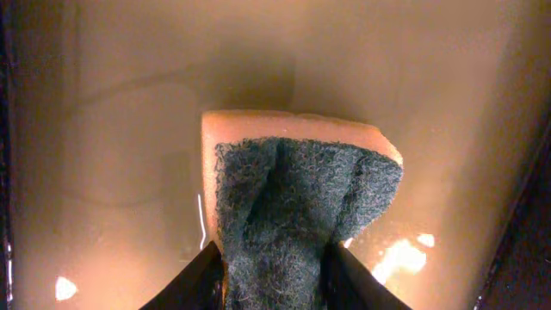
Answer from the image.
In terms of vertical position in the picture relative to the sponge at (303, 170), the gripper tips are further down.
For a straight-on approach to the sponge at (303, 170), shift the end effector 0.8 cm right and 3.4 cm up.
